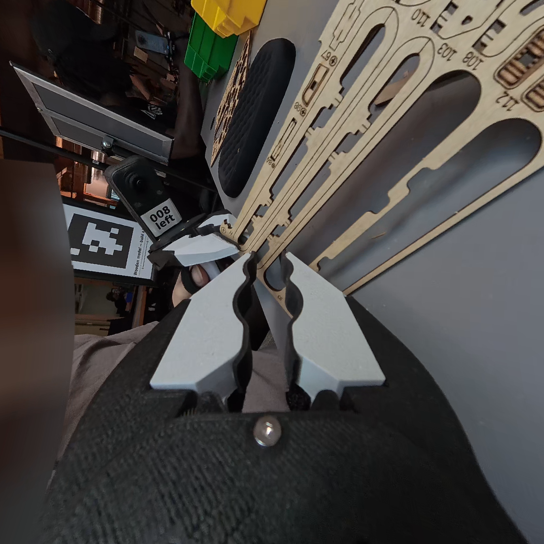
> How far off is the laser-cut plywood sheet at (x=337, y=164) from the spot at (x=159, y=19)? Use a full sentence.
The segment joining the spot at (x=159, y=19) and the laser-cut plywood sheet at (x=337, y=164) has a length of 292.9 inches.
> Of the spot at (x=201, y=63) and the laser-cut plywood sheet at (x=337, y=164), is the latter farther from the camera?
no
> How much distance separates the camera from the spot at (x=424, y=306)? Use a full sentence.
From where the picture was taken, the spot at (x=424, y=306) is about 3.7 inches away.
> how far is the spot at (x=424, y=306) from the spot at (x=520, y=355) in real life
Use a full sentence.
From the spot at (x=520, y=355) to the spot at (x=424, y=306) it is 1.2 inches.
